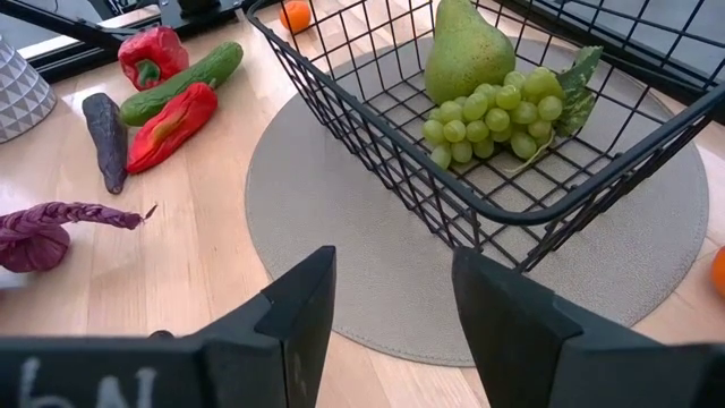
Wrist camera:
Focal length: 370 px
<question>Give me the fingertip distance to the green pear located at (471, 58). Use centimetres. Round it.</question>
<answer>Right now, the green pear located at (471, 58) is 23 centimetres from the gripper tips.</answer>
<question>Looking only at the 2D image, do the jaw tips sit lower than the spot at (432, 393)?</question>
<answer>No.</answer>
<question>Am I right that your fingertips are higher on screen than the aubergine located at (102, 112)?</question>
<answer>No.</answer>
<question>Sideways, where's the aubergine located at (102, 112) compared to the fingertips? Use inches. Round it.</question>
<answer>Lining my fingers up with the aubergine located at (102, 112) takes a sideways move of 12 inches to the left.</answer>
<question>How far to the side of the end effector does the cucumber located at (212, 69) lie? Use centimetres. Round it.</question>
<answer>Measured left/right from the fingertips, the cucumber located at (212, 69) sits 19 centimetres to the left.</answer>
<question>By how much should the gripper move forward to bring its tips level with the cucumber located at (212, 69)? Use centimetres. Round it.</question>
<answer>The approach-axis offset between the TCP and the cucumber located at (212, 69) is 36 centimetres.</answer>
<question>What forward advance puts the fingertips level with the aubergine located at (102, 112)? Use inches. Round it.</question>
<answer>The axial distance from the jaws to the aubergine located at (102, 112) is 12 inches.</answer>
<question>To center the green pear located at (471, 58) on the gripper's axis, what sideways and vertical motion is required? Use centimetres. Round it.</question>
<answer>In the tool frame, pointing the fingers straight at the green pear located at (471, 58) calls for a shift of 7 centimetres to the right and 6 centimetres up.</answer>
